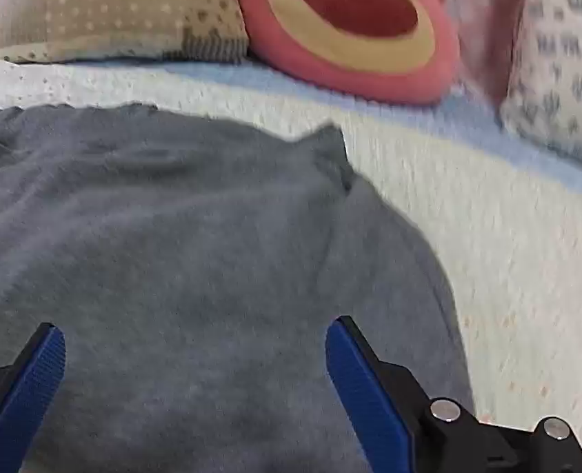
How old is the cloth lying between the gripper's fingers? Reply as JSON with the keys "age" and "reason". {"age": null, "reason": "The photo can't show how old the cloth is."}
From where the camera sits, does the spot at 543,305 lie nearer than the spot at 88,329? No
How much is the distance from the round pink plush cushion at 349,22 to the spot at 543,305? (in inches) 15.4
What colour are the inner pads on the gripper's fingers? Blue
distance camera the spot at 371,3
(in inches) 19.2
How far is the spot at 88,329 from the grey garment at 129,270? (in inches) 1.5
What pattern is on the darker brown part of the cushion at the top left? Light dots
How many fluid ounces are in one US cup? 8 fluid ounces
